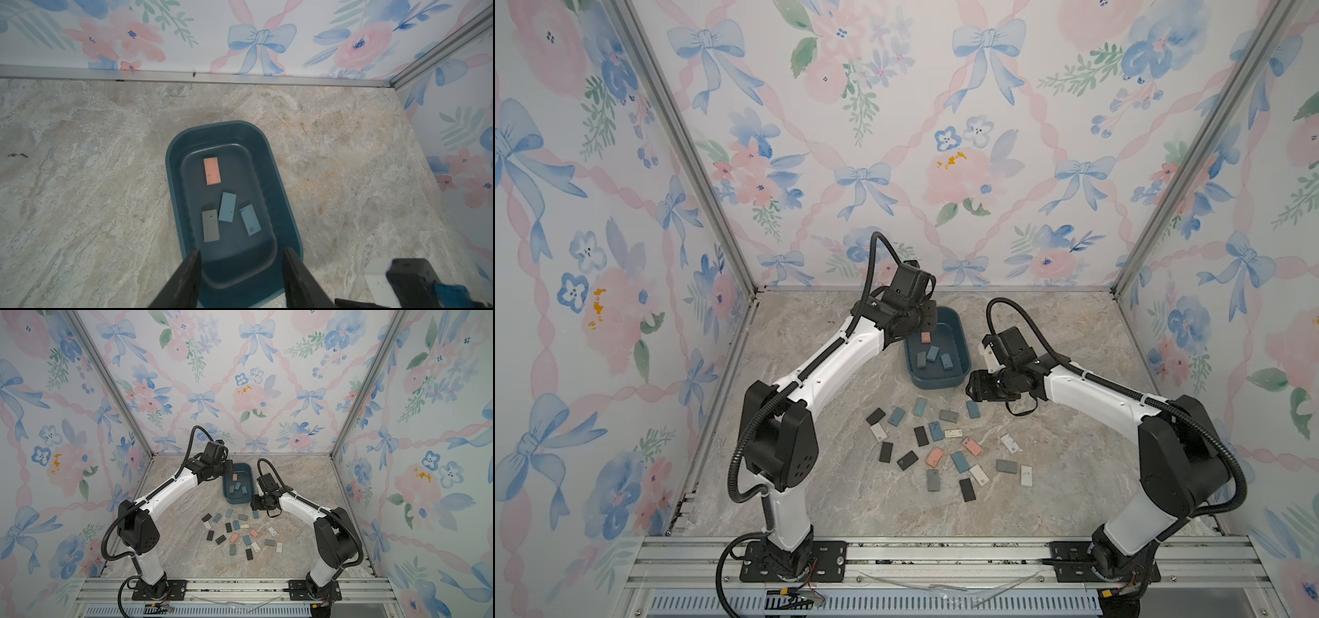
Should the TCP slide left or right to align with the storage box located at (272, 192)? The storage box located at (272, 192)? right.
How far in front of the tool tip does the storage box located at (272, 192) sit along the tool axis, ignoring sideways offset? Still 17.6 cm.
